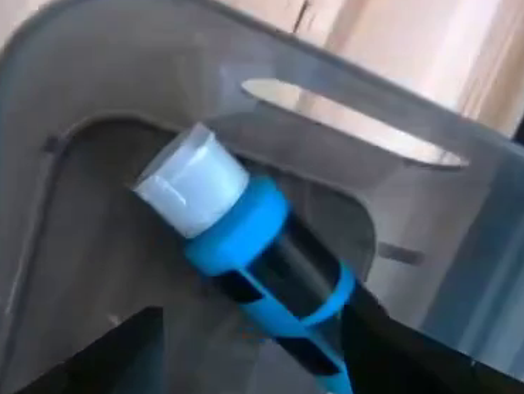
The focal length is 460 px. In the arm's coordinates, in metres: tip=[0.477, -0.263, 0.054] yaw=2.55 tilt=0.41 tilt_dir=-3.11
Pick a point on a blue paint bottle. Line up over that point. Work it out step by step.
Blue paint bottle: pixel (262, 257)
Where the gripper would land: (228, 298)
Gap right in the picture ~ 0.007 m
Gap up in the picture ~ 0.013 m
Picture right, in the arm's axes = (cos(yaw), sin(yaw)) = (cos(2.55), sin(2.55)) = (-0.830, 0.558)
Picture up, in the arm's axes = (-sin(yaw), cos(yaw)) = (-0.558, -0.830)
Move = gap right * picture right + gap up * picture up = 0.007 * (-0.830, 0.558) + 0.013 * (-0.558, -0.830) = (-0.013, -0.007) m
New position = tip + move = (0.477, -0.263) + (-0.013, -0.007) = (0.464, -0.270) m
Length of the move = sqrt((-0.013)**2 + (-0.007)**2) = 0.015 m
Lined up to begin with (within 0.02 m)? 0.015 < 0.02, so yes
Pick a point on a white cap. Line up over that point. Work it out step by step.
White cap: pixel (194, 179)
Where the gripper would land: (228, 298)
Gap right in the picture ~ -0.011 m
Gap up in the picture ~ 0.034 m
Picture right, in the arm's axes = (cos(yaw), sin(yaw)) = (cos(2.55), sin(2.55)) = (-0.830, 0.558)
Picture up, in the arm's axes = (-sin(yaw), cos(yaw)) = (-0.558, -0.830)
Move = gap right * picture right + gap up * picture up = -0.011 * (-0.830, 0.558) + 0.034 * (-0.558, -0.830) = (-0.010, -0.034) m
New position = tip + move = (0.477, -0.263) + (-0.010, -0.034) = (0.467, -0.297) m
Length of the move = sqrt((-0.010)**2 + (-0.034)**2) = 0.035 m
Lined up to begin with (within 0.02 m)? 0.035 >= 0.02, so no
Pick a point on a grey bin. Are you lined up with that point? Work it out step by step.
Grey bin: pixel (128, 64)
Where the gripper would land: (228, 298)
Gap right in the picture ~ -0.022 m
Gap up in the picture ~ 0.069 m
Picture right, in the arm's axes = (cos(yaw), sin(yaw)) = (cos(2.55), sin(2.55)) = (-0.830, 0.558)
Picture up, in the arm's axes = (-sin(yaw), cos(yaw)) = (-0.558, -0.830)
Move = gap right * picture right + gap up * picture up = -0.022 * (-0.830, 0.558) + 0.069 * (-0.558, -0.830) = (-0.020, -0.070) m
New position = tip + move = (0.477, -0.263) + (-0.020, -0.070) = (0.457, -0.333) m
Length of the move = sqrt((-0.020)**2 + (-0.070)**2) = 0.073 m
Lined up (within 0.02 m)? 0.073 >= 0.02, so no
